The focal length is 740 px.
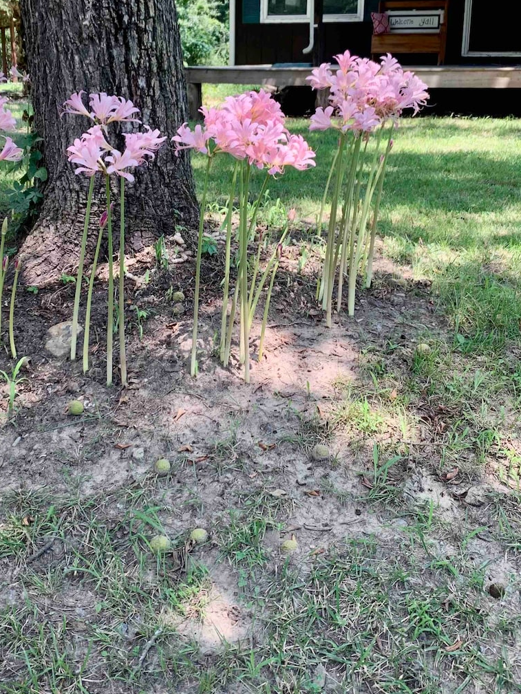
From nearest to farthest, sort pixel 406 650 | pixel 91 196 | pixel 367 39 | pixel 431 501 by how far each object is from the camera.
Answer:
1. pixel 406 650
2. pixel 431 501
3. pixel 91 196
4. pixel 367 39

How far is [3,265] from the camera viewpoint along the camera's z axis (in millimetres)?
2407

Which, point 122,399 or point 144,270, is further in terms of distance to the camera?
point 144,270

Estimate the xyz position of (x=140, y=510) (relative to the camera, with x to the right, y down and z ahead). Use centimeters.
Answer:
(-33, 44, 207)

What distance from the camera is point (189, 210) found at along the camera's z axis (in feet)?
10.6

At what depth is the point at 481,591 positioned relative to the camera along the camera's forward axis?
74.6 inches

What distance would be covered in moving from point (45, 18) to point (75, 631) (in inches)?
88.6

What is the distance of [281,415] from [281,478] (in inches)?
11.1

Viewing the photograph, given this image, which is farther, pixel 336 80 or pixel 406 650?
pixel 336 80

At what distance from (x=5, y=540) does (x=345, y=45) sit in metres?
12.0

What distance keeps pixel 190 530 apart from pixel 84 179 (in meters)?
1.60

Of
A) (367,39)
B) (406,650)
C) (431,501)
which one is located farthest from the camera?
(367,39)

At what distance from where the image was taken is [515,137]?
7.77 m

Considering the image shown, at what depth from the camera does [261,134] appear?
84.1 inches

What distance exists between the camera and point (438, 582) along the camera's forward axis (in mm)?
1913

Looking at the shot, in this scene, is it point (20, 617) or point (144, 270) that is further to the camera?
point (144, 270)

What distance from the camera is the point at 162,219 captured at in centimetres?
312

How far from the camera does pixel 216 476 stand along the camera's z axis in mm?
2202

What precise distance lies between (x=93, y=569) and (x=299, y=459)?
0.68 meters

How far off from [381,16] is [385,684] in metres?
11.4

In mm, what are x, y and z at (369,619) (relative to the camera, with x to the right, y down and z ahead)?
(249, 625, 1820)

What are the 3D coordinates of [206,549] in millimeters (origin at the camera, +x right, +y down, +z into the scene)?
(-141, 518, 1989)

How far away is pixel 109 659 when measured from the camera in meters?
1.71
